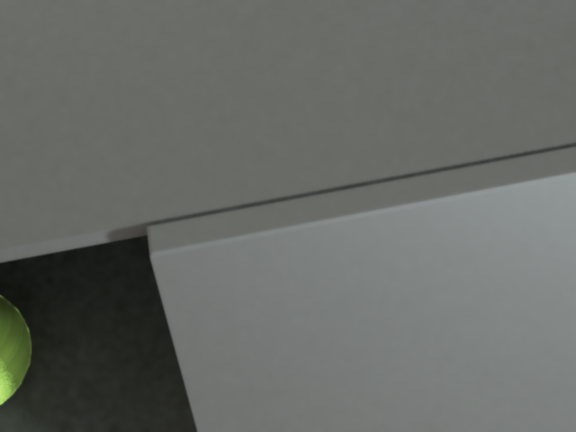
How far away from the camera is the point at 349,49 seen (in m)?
0.33

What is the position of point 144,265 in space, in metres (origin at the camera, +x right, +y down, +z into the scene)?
(-0.106, 0.037, 0.609)

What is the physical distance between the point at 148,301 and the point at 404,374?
29.2cm

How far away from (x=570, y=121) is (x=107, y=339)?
371mm

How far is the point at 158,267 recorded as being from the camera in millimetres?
262

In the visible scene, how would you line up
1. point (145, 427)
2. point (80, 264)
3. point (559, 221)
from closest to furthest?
point (559, 221) < point (145, 427) < point (80, 264)

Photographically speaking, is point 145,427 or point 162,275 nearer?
point 162,275

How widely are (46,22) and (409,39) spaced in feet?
0.52

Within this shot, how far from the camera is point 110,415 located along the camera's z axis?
20.45 inches

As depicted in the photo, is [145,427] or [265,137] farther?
[145,427]

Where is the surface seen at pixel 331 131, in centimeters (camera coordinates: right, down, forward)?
(1.6, -3.0, 29.5)

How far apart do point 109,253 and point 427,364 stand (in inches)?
13.75

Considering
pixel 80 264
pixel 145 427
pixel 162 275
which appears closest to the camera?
pixel 162 275

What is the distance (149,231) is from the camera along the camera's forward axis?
0.870 ft

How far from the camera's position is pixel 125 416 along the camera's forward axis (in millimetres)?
518

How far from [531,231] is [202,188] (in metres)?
0.11

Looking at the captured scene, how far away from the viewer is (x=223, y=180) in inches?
11.03

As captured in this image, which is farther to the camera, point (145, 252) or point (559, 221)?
point (145, 252)

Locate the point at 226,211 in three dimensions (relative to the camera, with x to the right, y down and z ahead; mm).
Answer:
(-20, -1, 269)

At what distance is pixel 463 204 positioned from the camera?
10.63 inches

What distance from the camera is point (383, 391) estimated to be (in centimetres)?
33.7

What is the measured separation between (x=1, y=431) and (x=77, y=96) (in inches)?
11.17

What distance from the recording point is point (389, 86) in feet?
1.02
